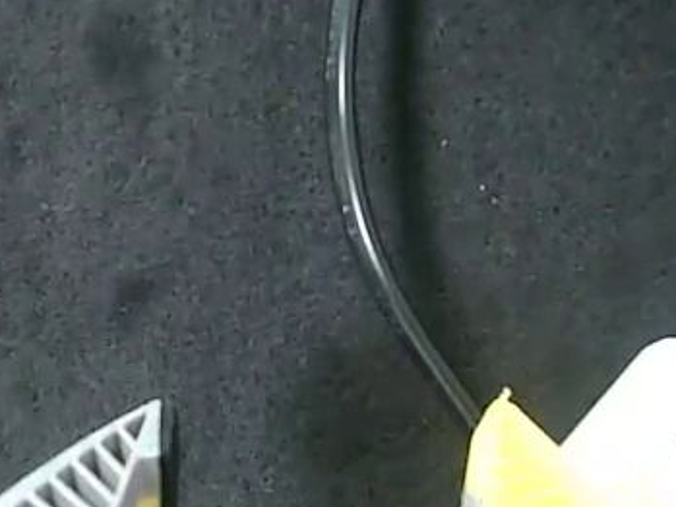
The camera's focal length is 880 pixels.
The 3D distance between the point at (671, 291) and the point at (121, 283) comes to 8.9 centimetres.
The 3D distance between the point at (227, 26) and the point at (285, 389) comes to 6.5 centimetres.
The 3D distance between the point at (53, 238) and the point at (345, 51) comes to 6.2 centimetres.
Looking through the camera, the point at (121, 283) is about 15.3 centimetres away.
